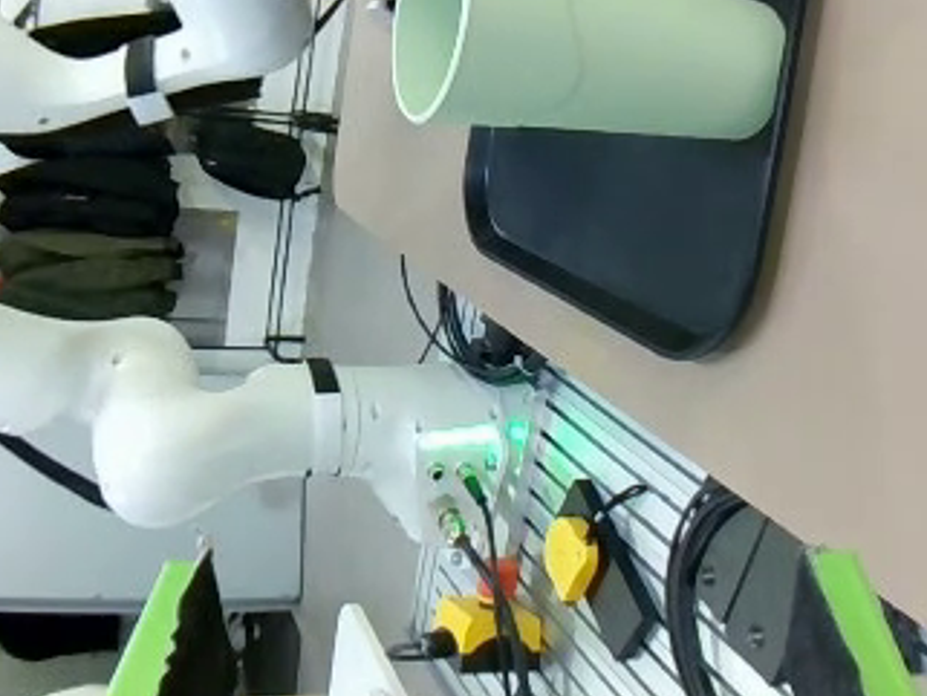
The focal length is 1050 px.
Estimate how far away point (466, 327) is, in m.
1.06
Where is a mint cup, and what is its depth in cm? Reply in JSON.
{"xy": [524, 30], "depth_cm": 38.5}
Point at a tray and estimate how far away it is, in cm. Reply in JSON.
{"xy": [633, 226], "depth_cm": 56.5}
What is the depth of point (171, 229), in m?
4.02
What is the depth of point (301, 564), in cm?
406.2
